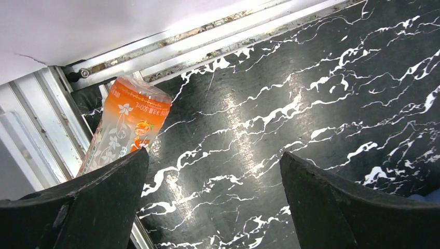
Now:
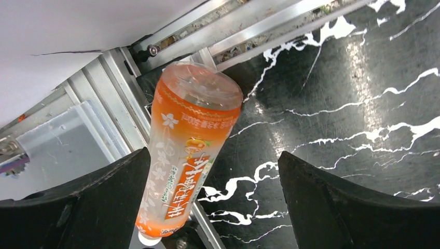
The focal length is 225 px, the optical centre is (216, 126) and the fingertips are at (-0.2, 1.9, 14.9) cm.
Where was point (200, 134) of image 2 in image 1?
[147, 118]
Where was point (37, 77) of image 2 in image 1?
out of view
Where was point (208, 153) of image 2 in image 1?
[149, 137]
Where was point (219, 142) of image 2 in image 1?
[157, 128]
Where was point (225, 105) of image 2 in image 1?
[164, 99]
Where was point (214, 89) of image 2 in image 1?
[154, 91]
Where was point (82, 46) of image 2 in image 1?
[44, 55]
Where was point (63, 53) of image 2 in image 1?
[28, 58]
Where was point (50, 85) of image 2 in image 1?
out of view
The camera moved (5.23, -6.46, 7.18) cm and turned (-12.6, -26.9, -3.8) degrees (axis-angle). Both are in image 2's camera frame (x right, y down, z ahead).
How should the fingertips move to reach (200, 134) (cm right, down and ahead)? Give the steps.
Match in image 1: (147, 118)
Lens distortion: small
Without the rotation = (147, 118) rotated by (12.6, 26.9, 3.8) degrees = (257, 66)
Shift in y = 66 - 134 = -68 px
Pixels from centre = 66 - 126 = -60 px
Depth = (focal length * move down - pixels from centre * move ahead) / shift = (225 * (-6.46) - (-60) * 7.18) / (-68) = (-1453.5 - (-430.8)) / (-68) = -1022.7 / (-68) = 15.0 cm
Right of the camera = (x - centre x) * depth / focal length = (200 - 216) * 15.0 / 225 = -1.1 cm
Down from the camera = (y - centre y) * depth / focal length = (134 - 126) * 15.0 / 225 = 0.5 cm
From the fingertips = (right, down, depth) - fingertips = (-1.1, 0.5, 15.0) - (-0.2, 1.9, 14.9) = (-0.9, -1.4, 0.1) cm
Between the fingers? maybe
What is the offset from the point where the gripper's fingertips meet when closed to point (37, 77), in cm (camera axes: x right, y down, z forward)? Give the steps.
Match in image 1: out of view, so can't triangulate
Depth ≈ 18.4 cm
Right of the camera ≈ -14.9 cm
Down from the camera ≈ -4.1 cm
From the fingertips = (right, down, depth) - fingertips = (-14.9, -4.1, 18.4) - (-0.2, 1.9, 14.9) = (-14.7, -6.0, 3.5) cm
Between the fingers? no
